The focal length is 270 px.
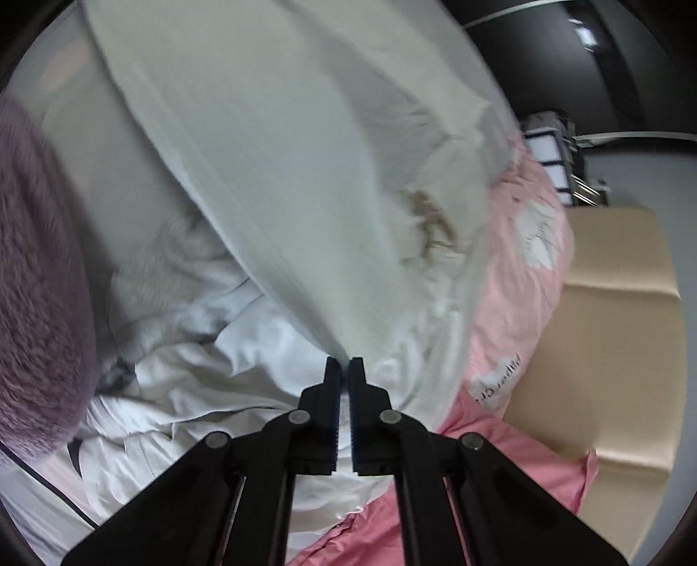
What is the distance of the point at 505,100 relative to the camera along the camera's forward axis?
0.565 m

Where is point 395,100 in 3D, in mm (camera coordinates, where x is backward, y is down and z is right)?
(-299, -276, 71)

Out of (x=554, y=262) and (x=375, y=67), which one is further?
(x=554, y=262)

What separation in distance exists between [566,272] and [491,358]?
1.378 feet

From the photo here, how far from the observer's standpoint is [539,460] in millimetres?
251

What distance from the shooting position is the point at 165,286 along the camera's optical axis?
0.571 feet

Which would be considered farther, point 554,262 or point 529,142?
point 529,142

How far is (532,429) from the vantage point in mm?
379

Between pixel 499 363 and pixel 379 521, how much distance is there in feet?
1.048

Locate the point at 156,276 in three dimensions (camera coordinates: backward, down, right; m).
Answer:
(-0.170, -0.016, -0.145)

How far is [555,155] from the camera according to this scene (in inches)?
26.04

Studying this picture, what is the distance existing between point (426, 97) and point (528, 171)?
1.110ft

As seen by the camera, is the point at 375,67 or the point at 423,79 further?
the point at 423,79

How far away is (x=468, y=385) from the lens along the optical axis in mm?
397

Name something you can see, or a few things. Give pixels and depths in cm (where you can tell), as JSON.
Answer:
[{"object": "purple fleece", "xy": [39, 296]}, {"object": "white garment", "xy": [283, 153]}, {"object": "pink cover", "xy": [519, 279], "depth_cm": 42.0}]

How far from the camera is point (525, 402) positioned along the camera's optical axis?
0.425m

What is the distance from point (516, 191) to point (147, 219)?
592mm

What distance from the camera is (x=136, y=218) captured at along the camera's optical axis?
159mm
